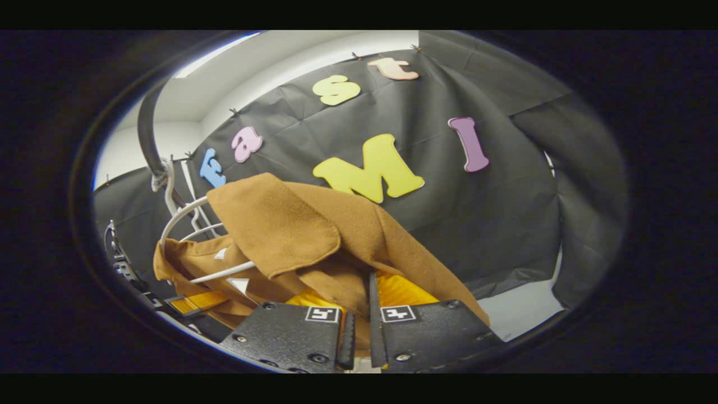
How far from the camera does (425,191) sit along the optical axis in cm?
61.8

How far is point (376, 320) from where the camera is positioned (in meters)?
0.067

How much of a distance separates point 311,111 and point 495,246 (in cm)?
115.9

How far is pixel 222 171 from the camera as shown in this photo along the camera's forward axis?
0.666m

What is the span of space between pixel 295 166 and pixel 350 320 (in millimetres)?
711

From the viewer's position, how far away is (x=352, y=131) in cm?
55.8

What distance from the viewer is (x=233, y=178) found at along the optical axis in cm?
68.8

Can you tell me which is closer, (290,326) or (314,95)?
(290,326)

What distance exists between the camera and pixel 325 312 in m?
0.070

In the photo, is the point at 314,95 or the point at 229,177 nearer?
the point at 314,95

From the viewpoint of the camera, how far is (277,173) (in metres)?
0.664

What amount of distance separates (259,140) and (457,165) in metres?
0.847

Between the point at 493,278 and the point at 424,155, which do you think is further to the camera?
the point at 493,278

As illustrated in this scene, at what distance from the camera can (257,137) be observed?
0.583 meters

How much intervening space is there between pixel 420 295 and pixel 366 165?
1.924 feet

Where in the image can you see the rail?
(147, 134)

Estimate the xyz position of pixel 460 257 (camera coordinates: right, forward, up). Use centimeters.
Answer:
(52.7, 73.7, -24.9)

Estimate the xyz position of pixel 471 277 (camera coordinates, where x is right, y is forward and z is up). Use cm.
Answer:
(69.3, 79.6, -43.4)

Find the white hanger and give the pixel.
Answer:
(179, 216)
